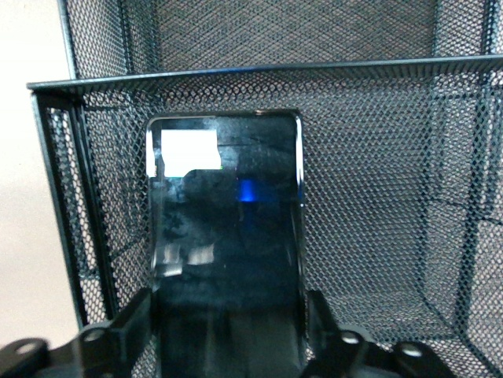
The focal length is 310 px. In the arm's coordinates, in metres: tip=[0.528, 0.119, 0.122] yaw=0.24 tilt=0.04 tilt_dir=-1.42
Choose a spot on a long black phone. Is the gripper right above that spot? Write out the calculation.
Long black phone: pixel (225, 237)
Going straight down, the gripper lands at: (233, 301)
Gap right in the picture ≈ -0.001 m
Gap up in the picture ≈ 0.041 m
Picture right, in the arm's axes = (cos(yaw), sin(yaw)) = (cos(0.24), sin(0.24)) = (0.971, 0.238)
Picture up, in the arm's axes = (-sin(yaw), cos(yaw)) = (-0.238, 0.971)
Move = gap right × picture right + gap up × picture up = -0.001 × (0.971, 0.238) + 0.041 × (-0.238, 0.971) = (-0.011, 0.040) m
New position = tip + move = (0.528, 0.119) + (-0.011, 0.040) = (0.517, 0.159) m
Distance to move = √((-0.011)² + 0.040²) = 0.041 m
Lined up (within 0.02 m)? 0.041 ≥ 0.02, so no
